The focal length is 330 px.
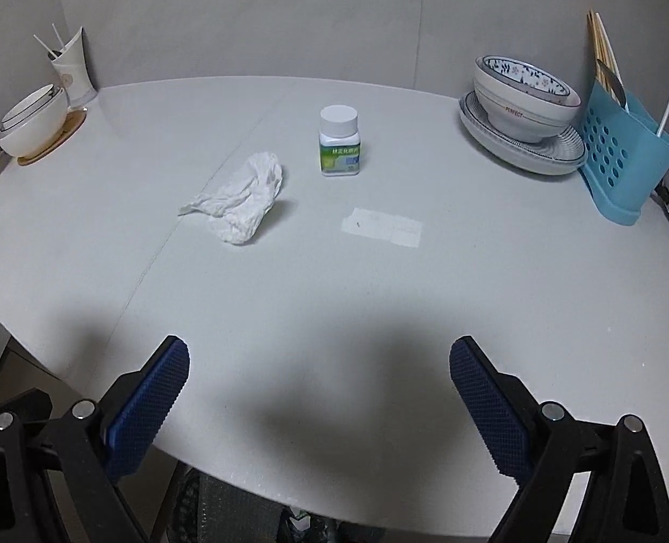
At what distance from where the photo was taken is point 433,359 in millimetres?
225

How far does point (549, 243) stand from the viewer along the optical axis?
0.930 feet

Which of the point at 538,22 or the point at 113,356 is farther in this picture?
the point at 538,22

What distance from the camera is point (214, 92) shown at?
1.551 feet

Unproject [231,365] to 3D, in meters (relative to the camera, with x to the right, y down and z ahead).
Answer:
(-0.073, 0.068, 0.224)

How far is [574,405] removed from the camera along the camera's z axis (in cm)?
19.4

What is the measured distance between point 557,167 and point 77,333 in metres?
0.524

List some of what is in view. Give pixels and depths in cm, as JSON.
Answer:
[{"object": "crumpled tissue", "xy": [238, 204], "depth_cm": 29.2}, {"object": "counter", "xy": [422, 309], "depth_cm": 24.9}, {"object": "pill bottle", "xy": [339, 142], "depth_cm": 30.1}]

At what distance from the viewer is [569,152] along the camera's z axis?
0.334 m

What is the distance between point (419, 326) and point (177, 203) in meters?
0.268

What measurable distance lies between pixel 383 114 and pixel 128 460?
0.453 m

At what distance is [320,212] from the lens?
0.306 m

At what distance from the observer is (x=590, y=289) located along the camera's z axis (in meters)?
0.252

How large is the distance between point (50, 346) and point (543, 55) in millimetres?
701

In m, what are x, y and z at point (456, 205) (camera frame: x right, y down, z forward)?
(0.122, -0.065, 0.311)

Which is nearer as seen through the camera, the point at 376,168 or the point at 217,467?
the point at 217,467

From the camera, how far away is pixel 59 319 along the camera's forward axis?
0.780 ft

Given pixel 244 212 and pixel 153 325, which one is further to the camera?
pixel 244 212
